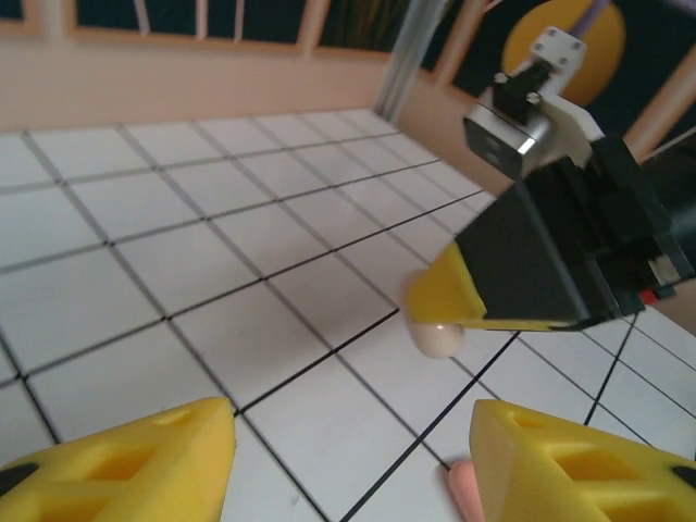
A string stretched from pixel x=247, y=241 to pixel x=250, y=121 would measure twelve inches.
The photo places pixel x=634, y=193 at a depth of six inches.
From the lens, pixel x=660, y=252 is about six inches away.
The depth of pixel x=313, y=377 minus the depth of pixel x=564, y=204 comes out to seven inches.
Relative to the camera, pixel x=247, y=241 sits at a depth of eighteen inches.
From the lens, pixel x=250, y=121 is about twenty-six inches away.
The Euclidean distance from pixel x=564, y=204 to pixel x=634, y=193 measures one inch.
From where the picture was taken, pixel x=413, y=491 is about twelve inches away.
